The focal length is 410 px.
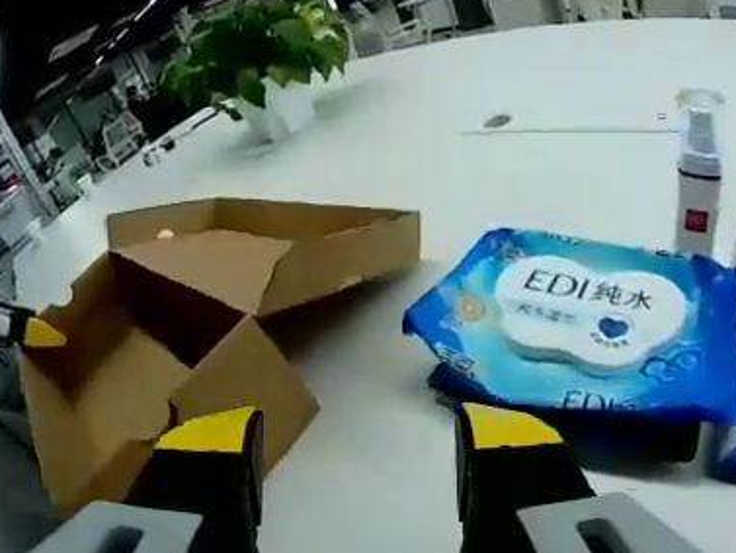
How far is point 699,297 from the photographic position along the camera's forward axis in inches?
6.32

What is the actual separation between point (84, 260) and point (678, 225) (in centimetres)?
91.8

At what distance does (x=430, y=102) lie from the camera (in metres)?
0.618

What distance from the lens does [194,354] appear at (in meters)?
0.312

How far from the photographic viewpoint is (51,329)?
12.68 inches

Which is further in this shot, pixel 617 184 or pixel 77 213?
pixel 77 213

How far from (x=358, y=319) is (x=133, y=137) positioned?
534.7 cm

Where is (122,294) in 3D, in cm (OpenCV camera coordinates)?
(-27.4, 2.6, 40.3)

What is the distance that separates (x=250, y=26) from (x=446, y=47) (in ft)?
1.699

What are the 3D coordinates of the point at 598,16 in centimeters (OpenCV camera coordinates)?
(146.7, -156.5, 189.1)

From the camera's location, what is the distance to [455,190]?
0.395 m

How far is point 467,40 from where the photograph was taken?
2.936 feet

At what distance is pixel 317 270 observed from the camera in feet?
0.809

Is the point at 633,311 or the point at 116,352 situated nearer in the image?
the point at 633,311

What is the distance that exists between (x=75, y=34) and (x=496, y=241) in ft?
21.153

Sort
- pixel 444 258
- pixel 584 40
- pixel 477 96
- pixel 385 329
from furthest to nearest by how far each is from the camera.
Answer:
pixel 584 40, pixel 477 96, pixel 444 258, pixel 385 329

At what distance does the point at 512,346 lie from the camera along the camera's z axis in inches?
7.67

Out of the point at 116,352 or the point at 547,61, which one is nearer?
the point at 116,352

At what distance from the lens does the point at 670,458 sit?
0.147m

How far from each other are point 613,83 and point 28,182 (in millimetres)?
2457

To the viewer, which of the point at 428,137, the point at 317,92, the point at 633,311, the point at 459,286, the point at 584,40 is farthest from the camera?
the point at 317,92

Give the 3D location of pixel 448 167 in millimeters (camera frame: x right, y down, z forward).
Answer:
(89, -120, 438)

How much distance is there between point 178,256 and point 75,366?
0.178 meters
